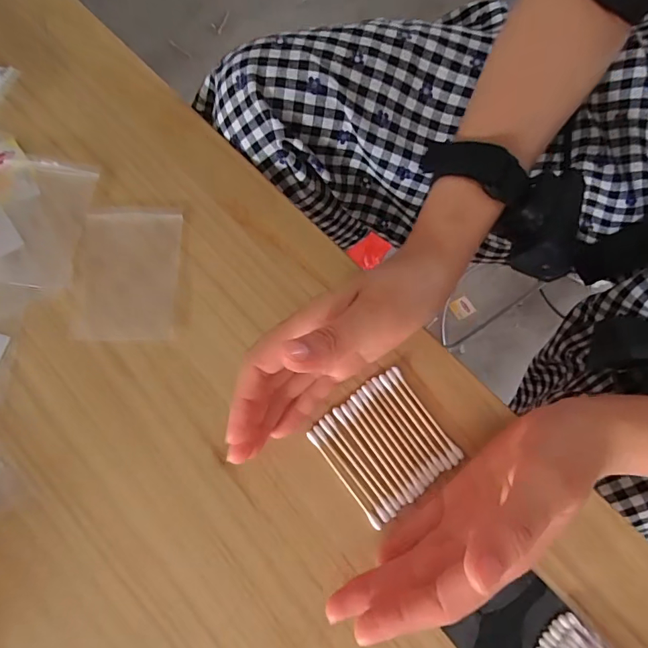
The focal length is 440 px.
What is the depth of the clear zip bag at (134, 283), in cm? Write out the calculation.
Edges: (126, 208), (126, 341)
Physical size ≈ 9.0 cm
Apparent size = 341 - 208 = 133 px
Distance from the camera = focal length · physical size / apparent size = 440 · 9.0 / 133 = 29.8 cm
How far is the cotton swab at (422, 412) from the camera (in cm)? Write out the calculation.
Edges: (386, 370), (458, 464)
Physical size ≈ 7.4 cm
Apparent size = √((458 - 386)² + (464 - 370)²) = 118 px
Distance from the camera = focal length · physical size / apparent size = 440 · 7.4 / 118 = 27.6 cm
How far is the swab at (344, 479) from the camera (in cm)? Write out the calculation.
Edges: (309, 432), (381, 529)
Physical size ≈ 7.2 cm
Apparent size = √((381 - 309)² + (529 - 432)²) = 121 px
Distance from the camera = focal length · physical size / apparent size = 440 · 7.2 / 121 = 26.2 cm
